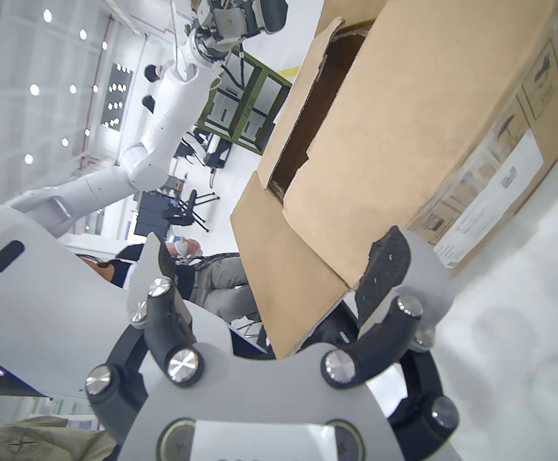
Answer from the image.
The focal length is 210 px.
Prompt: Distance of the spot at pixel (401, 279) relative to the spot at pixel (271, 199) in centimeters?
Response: 27.0 cm

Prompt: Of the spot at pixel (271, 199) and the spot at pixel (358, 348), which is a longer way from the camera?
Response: the spot at pixel (271, 199)

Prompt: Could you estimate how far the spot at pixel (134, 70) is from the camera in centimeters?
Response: 544.2 cm

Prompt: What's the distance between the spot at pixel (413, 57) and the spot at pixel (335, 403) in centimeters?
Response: 22.4 cm

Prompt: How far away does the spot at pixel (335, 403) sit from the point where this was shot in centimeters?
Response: 5.1 cm

